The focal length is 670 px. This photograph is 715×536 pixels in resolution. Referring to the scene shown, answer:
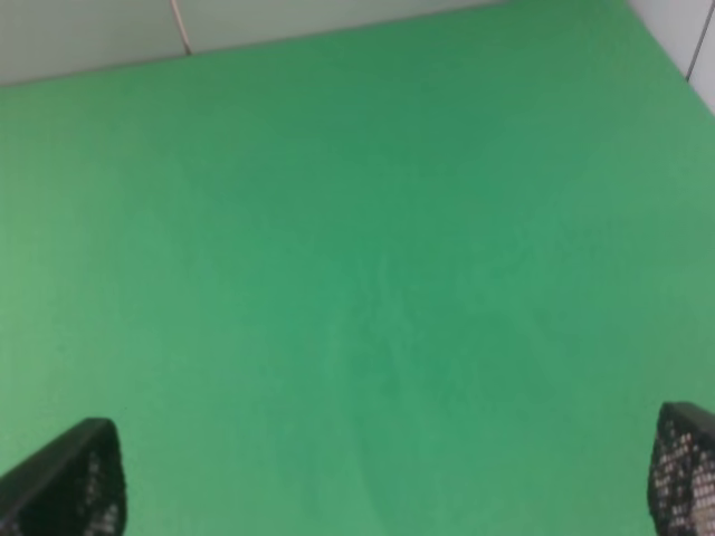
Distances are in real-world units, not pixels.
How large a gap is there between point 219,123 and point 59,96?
0.168 meters

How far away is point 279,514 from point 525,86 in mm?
409

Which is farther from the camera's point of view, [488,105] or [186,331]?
[488,105]

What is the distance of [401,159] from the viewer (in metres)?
0.534

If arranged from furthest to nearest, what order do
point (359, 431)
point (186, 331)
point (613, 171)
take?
point (613, 171) > point (186, 331) > point (359, 431)

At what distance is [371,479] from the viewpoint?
0.364 m

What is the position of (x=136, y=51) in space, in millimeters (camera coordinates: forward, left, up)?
(656, 210, 213)

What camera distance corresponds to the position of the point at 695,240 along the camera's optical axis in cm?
45.3

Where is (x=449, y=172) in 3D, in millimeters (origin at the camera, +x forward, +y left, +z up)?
(519, -73, 77)

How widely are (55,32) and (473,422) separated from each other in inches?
20.61

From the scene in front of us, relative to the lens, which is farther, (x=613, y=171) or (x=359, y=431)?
(x=613, y=171)

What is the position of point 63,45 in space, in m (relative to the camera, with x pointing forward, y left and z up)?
(0.639, 0.274, 0.214)

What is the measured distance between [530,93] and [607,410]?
30.1 cm

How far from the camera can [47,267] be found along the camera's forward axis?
489 millimetres

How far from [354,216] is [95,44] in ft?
1.098

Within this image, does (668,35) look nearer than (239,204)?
No

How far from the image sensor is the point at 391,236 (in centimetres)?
48.0

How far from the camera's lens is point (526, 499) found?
0.350 metres

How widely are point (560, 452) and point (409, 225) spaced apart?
19.2 cm

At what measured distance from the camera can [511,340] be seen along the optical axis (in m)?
0.414

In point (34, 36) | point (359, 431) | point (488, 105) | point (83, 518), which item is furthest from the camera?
point (34, 36)

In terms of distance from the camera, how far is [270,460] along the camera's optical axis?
1.236 ft

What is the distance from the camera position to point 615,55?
0.599m
